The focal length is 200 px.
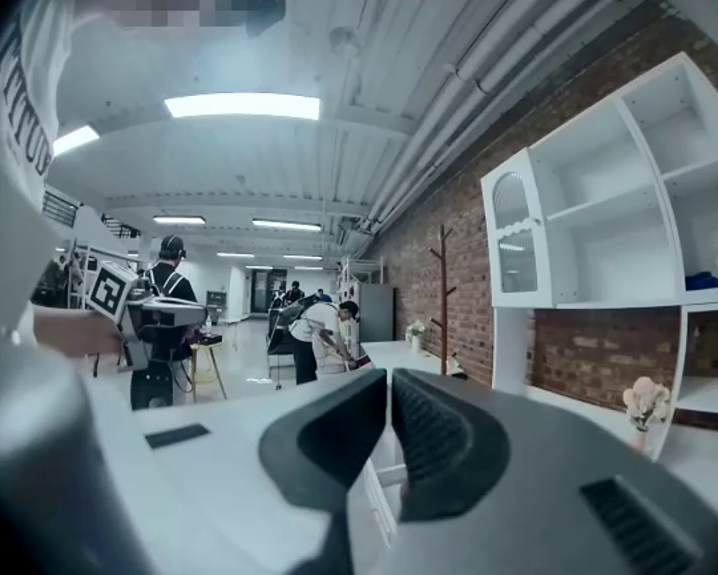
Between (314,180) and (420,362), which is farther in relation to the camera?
(314,180)

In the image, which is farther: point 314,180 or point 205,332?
point 314,180

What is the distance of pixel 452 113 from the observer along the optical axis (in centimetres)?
104.0

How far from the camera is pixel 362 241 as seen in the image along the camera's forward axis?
14.245 feet

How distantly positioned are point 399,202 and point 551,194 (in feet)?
6.50

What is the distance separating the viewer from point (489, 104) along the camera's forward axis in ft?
2.69

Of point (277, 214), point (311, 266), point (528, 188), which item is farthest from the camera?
point (311, 266)

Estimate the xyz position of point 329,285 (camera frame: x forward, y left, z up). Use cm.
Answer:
(470.6, 70.1, 4.2)

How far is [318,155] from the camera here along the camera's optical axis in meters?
2.09

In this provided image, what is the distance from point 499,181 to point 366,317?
2.33 m

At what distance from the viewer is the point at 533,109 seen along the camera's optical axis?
2.103 ft

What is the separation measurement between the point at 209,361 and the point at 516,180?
4.64m

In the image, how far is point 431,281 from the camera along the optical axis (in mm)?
1931

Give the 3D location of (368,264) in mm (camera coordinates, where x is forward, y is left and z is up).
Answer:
(3524, -173, 410)

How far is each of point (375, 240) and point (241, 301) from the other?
3.42m

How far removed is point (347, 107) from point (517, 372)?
2245 millimetres

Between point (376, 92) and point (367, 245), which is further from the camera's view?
point (367, 245)

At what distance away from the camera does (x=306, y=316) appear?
2178 millimetres

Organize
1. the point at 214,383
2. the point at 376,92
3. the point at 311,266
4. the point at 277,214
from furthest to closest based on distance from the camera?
1. the point at 311,266
2. the point at 277,214
3. the point at 214,383
4. the point at 376,92

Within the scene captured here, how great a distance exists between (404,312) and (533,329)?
5.861ft

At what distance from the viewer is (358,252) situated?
480.2 cm

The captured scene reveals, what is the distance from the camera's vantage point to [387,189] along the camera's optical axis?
208.7cm

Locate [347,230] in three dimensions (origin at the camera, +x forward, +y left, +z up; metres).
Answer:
(3.866, 0.236, 1.109)
